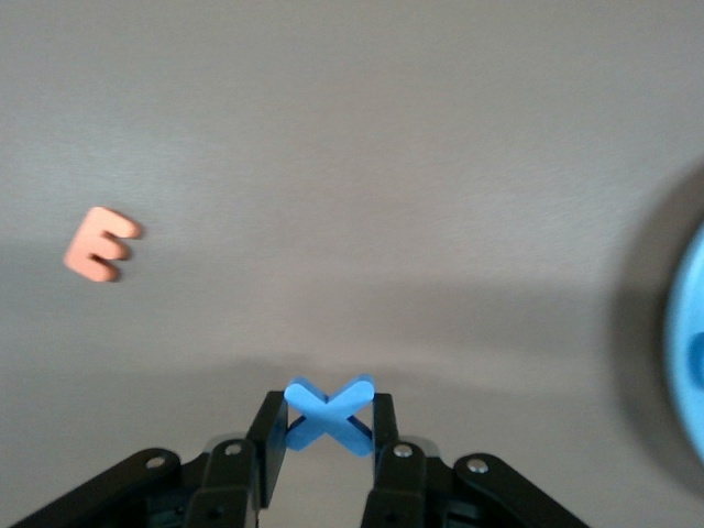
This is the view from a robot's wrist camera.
The spot at column 549, row 176 and the spot at column 403, row 481: which one is nearer to the camera?
the spot at column 403, row 481
nearer the camera? the spot at column 517, row 502 or the spot at column 527, row 66
the spot at column 517, row 502
Please tell me the depth of the spot at column 537, row 481 as seen from the camera. Write numbers in words.
two hundred twelve millimetres
the depth at the spot at column 521, row 102? Write numbers in words.
two hundred three millimetres
Please report the distance between the lens and the spot at column 202, row 297. Write numbers in words.
two hundred one millimetres
